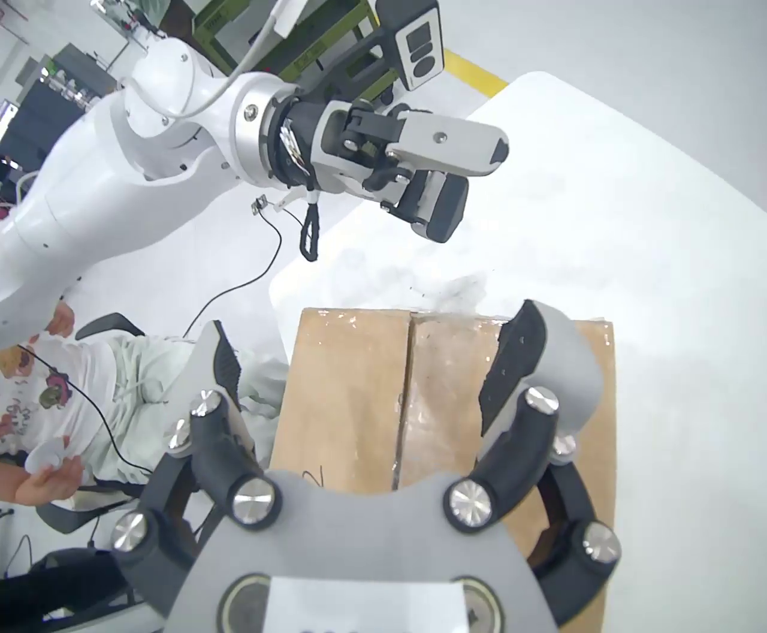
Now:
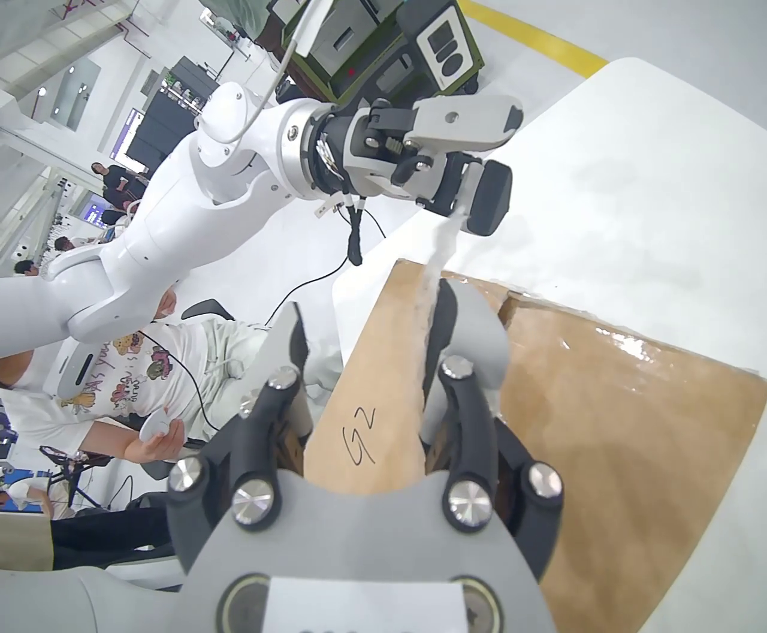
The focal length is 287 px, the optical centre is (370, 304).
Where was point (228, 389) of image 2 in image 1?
[145, 416]
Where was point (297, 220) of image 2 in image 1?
[211, 224]
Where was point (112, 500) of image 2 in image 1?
[8, 566]
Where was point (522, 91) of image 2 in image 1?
[436, 105]
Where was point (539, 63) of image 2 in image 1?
[449, 80]
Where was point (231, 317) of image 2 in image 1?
[141, 333]
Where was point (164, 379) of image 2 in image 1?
[61, 409]
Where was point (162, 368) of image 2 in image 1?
[58, 395]
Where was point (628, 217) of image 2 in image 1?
[548, 206]
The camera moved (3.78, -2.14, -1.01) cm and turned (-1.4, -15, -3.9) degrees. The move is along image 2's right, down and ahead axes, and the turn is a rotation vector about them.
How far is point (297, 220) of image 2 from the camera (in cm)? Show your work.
In image 1: (211, 224)
Lens distortion: small
With the camera's turn undone = (211, 224) rotated by (1.4, 15, 3.9) degrees = (303, 217)
Disparity in x = 303 - 297 = 6 px, too small to triangulate
Estimated depth ≈ 211.5 cm
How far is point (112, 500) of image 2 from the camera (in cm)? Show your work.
In image 1: (8, 566)
Lens distortion: too large to triangulate
Estimated depth ≈ 238.1 cm
